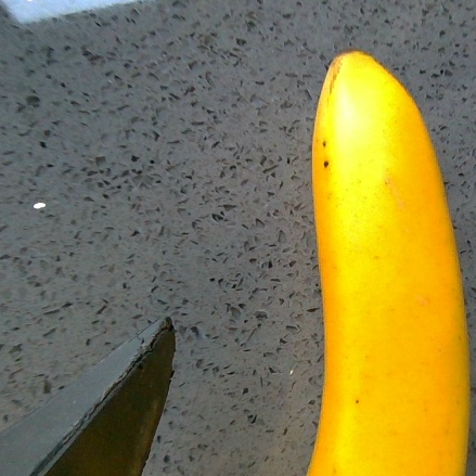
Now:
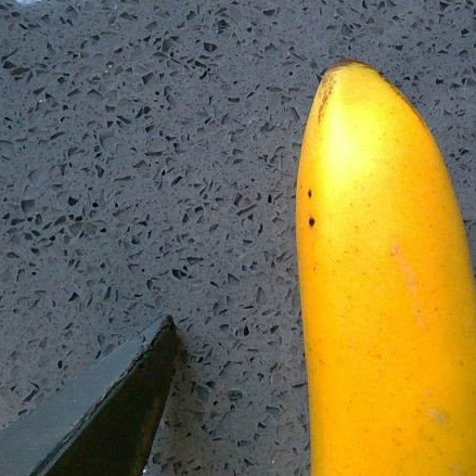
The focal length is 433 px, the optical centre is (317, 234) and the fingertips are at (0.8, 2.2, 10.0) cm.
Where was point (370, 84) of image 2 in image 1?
[368, 65]
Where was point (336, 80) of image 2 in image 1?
[342, 63]
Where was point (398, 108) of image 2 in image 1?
[389, 83]
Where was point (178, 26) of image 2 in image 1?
[216, 25]
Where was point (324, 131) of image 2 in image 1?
[334, 98]
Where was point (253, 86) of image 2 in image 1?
[274, 72]
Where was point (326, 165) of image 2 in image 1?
[336, 123]
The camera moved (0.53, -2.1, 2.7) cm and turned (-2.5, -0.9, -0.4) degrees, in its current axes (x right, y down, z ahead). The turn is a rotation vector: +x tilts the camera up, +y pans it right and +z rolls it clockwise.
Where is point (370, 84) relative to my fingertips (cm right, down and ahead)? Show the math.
Match in image 1: (368, 65)
Lens distortion: small
Without the rotation = (368, 65) rotated by (2.5, 0.9, 0.4) degrees = (377, 43)
Shift in y = 43 - 84 = -41 px
Pixels from centre = 43 - 234 = -191 px
Depth = (focal length * move down - pixels from centre * move ahead) / shift = (433 * (-2.1) - (-191) * 2.7) / (-41) = (-909.3 - (-515.7)) / (-41) = -393.6 / (-41) = 9.6 cm
Right of the camera = (x - centre x) * depth / focal length = (370 - 317) * 9.6 / 433 = 1.2 cm
Down from the camera = (y - centre y) * depth / focal length = (84 - 234) * 9.6 / 433 = -3.3 cm
From the fingertips = (right, down, depth) - fingertips = (1.2, -3.3, 9.6) - (0.8, 2.2, 10.0) = (0.4, -5.5, -0.4) cm
Between the fingers? no
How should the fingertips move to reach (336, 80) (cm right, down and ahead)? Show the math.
Match in image 1: (342, 63)
Lens distortion: small
Without the rotation = (342, 63) rotated by (2.5, 0.9, 0.4) degrees = (351, 41)
Shift in y = 41 - 80 = -39 px
Pixels from centre = 41 - 234 = -193 px
Depth = (focal length * move down - pixels from centre * move ahead) / shift = (433 * (-2.1) - (-193) * 2.7) / (-39) = (-909.3 - (-521.1)) / (-39) = -388.2 / (-39) = 10.0 cm
Right of the camera = (x - centre x) * depth / focal length = (336 - 317) * 10.0 / 433 = 0.4 cm
Down from the camera = (y - centre y) * depth / focal length = (80 - 234) * 10.0 / 433 = -3.6 cm
From the fingertips = (right, down, depth) - fingertips = (0.4, -3.6, 10.0) - (0.8, 2.2, 10.0) = (-0.4, -5.8, 0.0) cm
Between the fingers? no
